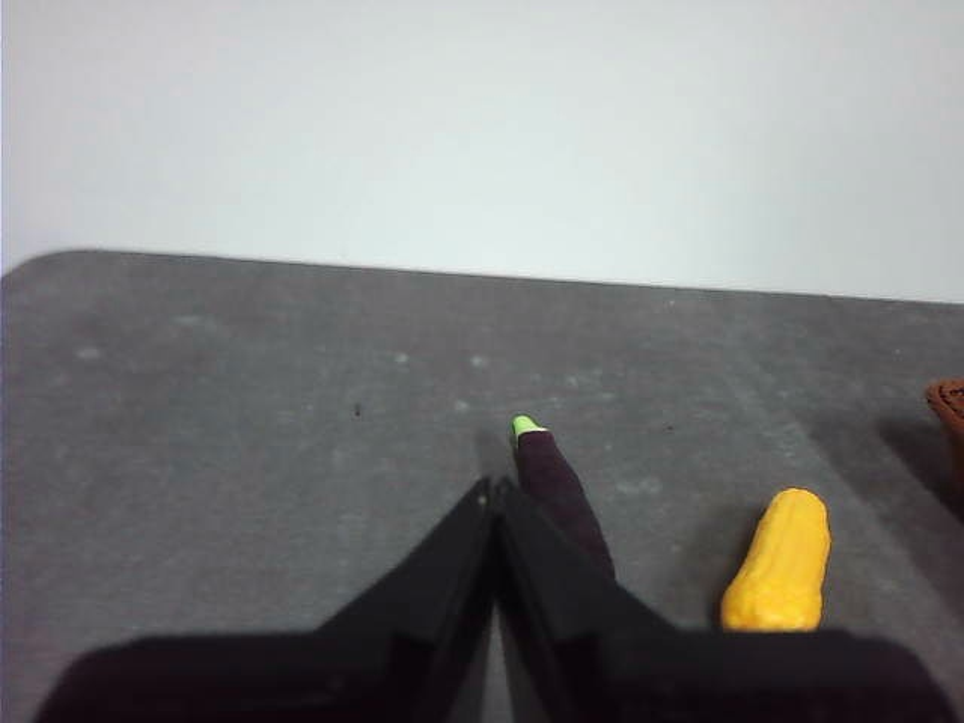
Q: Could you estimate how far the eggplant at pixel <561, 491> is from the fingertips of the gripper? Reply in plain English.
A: The gap between the jaw tips and the eggplant at pixel <561, 491> is about 26.3 cm.
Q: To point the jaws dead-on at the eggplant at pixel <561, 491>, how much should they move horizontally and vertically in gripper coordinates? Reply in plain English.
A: The in-plane displacement from the gripper axis to the eggplant at pixel <561, 491> amounts to 3.8 cm right and 13.3 cm down.
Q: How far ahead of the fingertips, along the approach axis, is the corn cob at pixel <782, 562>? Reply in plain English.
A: The corn cob at pixel <782, 562> lies ahead of the gripper tips, along the gripper axis, by 18.0 cm.
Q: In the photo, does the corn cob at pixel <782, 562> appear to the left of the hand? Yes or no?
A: no
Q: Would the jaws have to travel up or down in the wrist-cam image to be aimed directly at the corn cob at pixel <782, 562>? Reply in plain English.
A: In the camera picture, the jaws need to travel toward the corn cob at pixel <782, 562> by going down.
